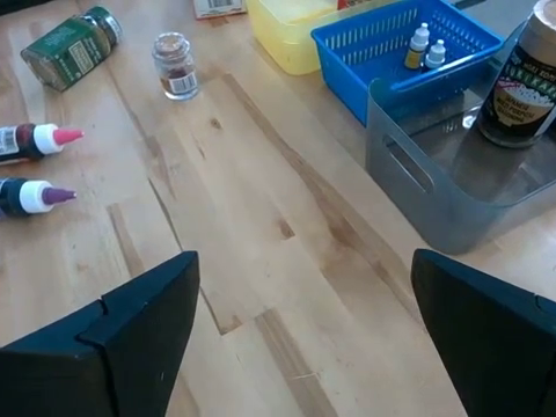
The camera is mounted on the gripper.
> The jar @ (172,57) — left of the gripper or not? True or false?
True
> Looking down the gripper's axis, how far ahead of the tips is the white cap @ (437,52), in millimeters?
300 mm
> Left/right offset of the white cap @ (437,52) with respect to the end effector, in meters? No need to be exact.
Right: 0.14 m
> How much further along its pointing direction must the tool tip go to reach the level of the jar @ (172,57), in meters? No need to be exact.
0.31 m
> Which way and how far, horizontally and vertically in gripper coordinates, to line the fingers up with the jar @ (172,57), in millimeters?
Left: 117 mm / up: 63 mm
